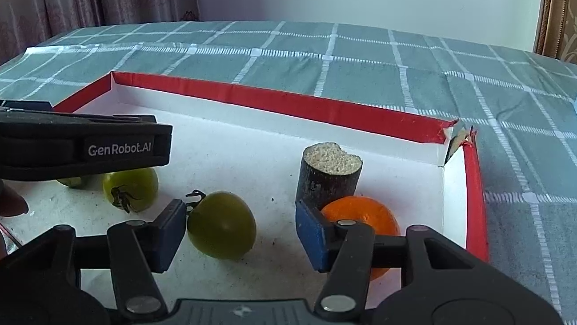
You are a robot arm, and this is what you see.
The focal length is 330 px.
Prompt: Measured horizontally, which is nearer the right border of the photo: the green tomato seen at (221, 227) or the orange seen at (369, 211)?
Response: The orange.

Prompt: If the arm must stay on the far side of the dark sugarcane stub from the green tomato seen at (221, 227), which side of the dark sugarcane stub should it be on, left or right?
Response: Right.

